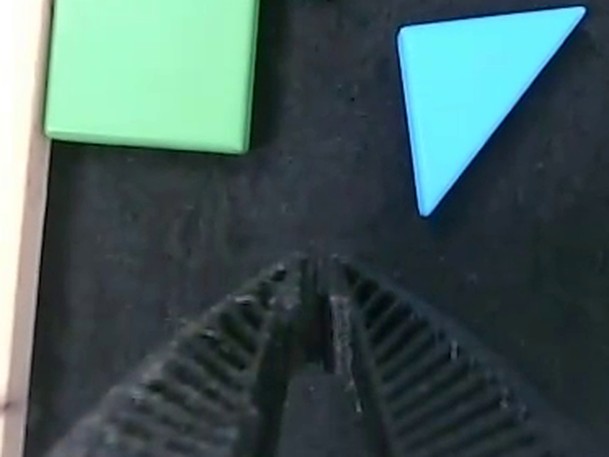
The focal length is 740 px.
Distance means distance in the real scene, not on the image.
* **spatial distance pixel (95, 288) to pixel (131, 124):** 32 mm.
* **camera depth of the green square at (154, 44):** 136 mm.
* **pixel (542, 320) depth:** 141 mm.
